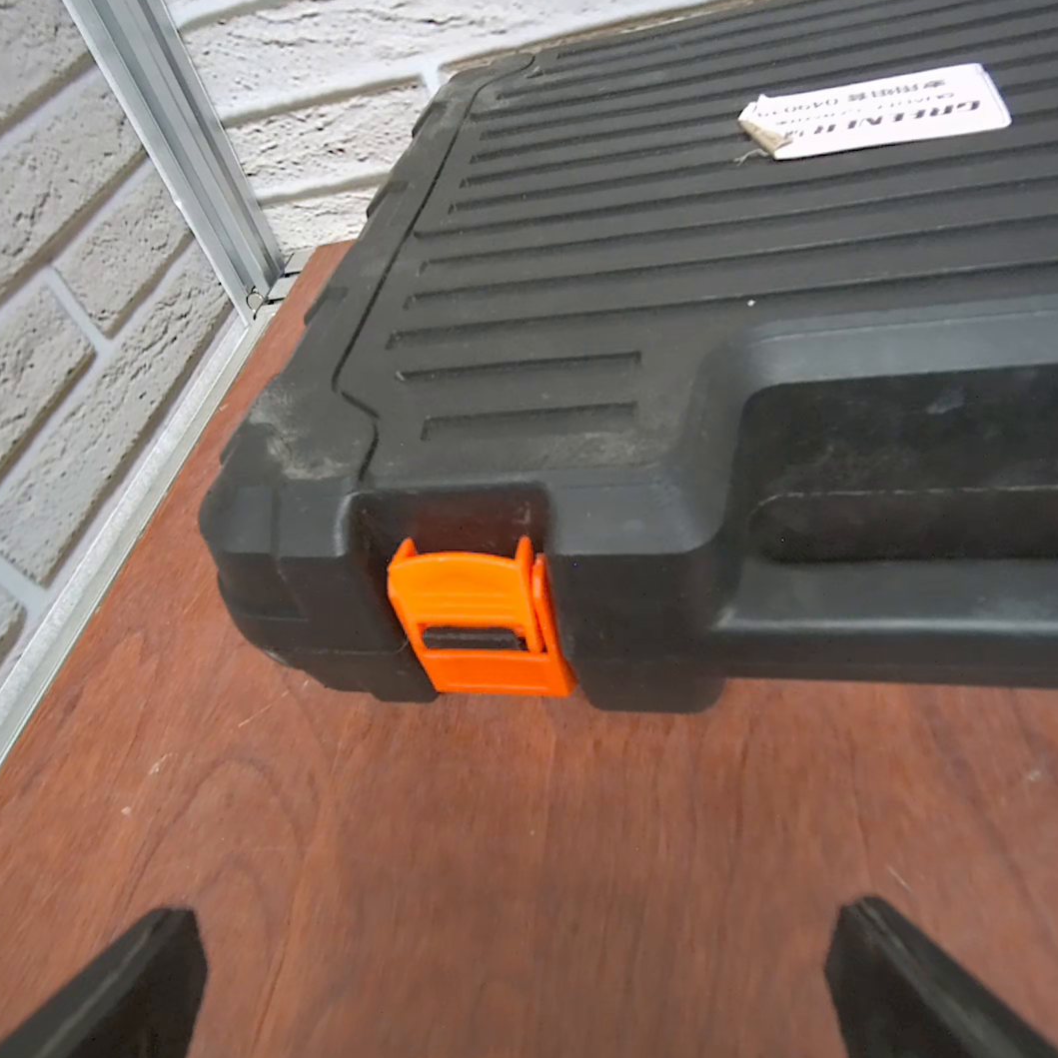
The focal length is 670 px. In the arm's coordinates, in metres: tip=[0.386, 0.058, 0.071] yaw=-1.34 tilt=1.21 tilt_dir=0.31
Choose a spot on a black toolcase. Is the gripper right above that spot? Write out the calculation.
Black toolcase: at (820, 343)
Going straight down, the gripper lands at: (587, 1006)
Gap right in the picture ≈ 0.067 m
Gap up in the picture ≈ 0.097 m
Picture right, in the arm's axes = (cos(yaw), sin(yaw)) = (cos(-1.34), sin(-1.34)) = (0.229, -0.973)
Picture up, in the arm's axes = (-sin(yaw), cos(yaw)) = (0.973, 0.229)
Move = gap right × picture right + gap up × picture up = 0.067 × (0.229, -0.973) + 0.097 × (0.973, 0.229) = (0.110, -0.043) m
Target = tip + move = (0.386, 0.058) + (0.110, -0.043) = (0.496, 0.015) m
Length of the move = √(0.110² + (-0.043)²) = 0.118 m
Lined up (within 0.02 m)? 0.118 ≥ 0.02, so no
